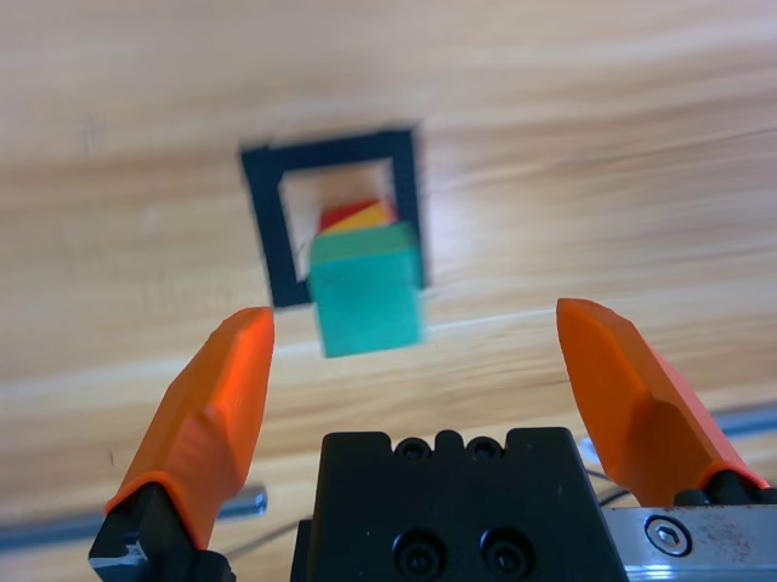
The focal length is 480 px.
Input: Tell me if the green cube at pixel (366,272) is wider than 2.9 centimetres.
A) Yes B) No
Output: A)
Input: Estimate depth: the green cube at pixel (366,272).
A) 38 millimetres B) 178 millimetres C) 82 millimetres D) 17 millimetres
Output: B)
